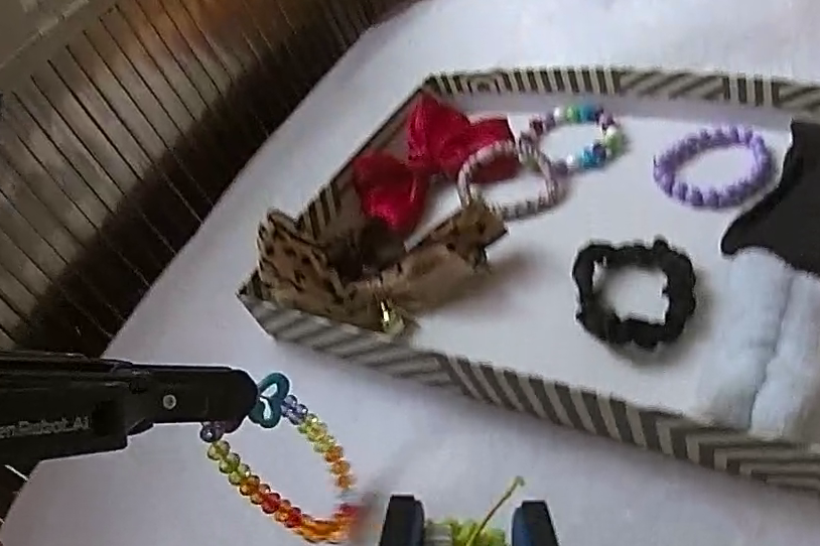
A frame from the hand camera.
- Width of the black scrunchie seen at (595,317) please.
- about 2.1 in
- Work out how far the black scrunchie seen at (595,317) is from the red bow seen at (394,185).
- about 7.0 in
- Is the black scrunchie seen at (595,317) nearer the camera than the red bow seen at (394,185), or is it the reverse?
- the black scrunchie
